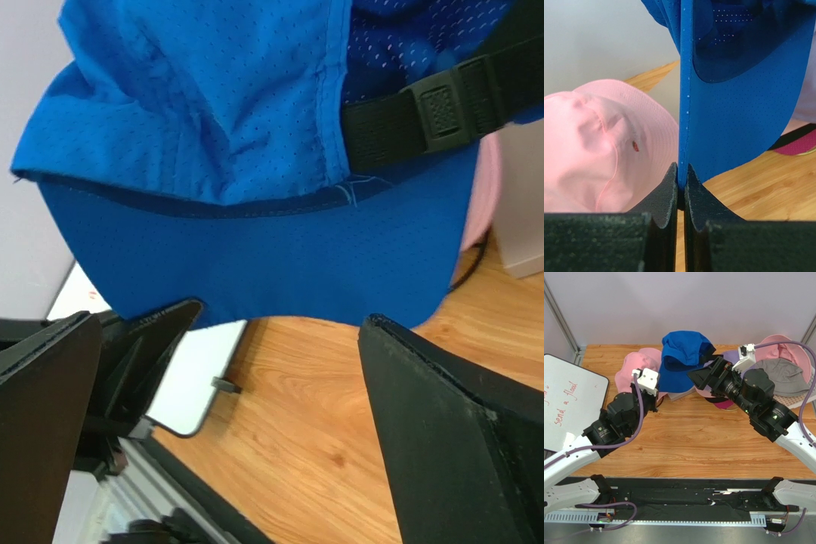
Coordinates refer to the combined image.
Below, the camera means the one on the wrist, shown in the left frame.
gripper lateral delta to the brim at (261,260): Right: 18 millimeters
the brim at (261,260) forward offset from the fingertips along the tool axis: 80 millimeters
